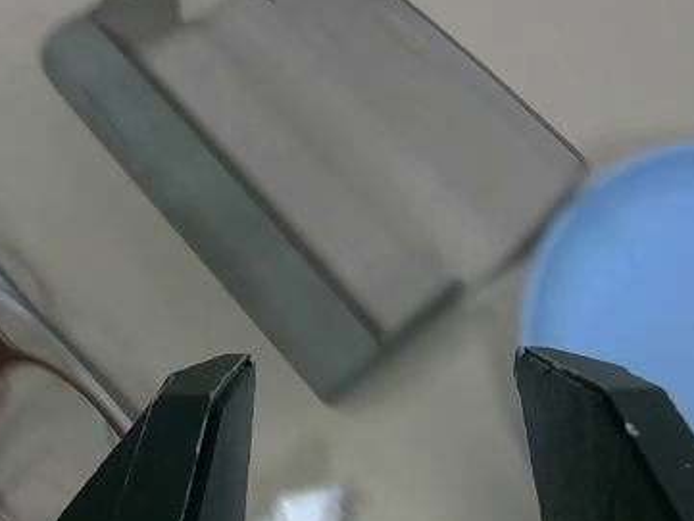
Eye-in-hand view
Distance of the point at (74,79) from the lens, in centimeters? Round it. Around 26cm.
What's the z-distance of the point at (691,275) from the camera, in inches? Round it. That's 11in.
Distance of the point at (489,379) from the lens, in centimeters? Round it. 25cm from the camera.
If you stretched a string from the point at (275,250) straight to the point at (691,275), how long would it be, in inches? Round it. Roughly 6in.
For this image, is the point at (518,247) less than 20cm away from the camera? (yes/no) No
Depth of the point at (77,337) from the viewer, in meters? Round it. I'd say 0.23m.
